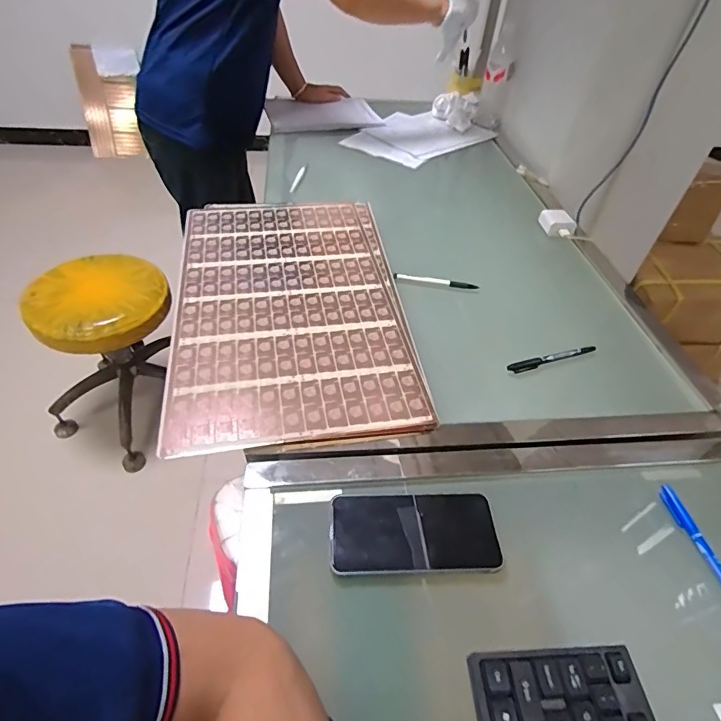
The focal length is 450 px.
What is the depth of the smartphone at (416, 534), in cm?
42.3
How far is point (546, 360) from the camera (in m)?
0.597
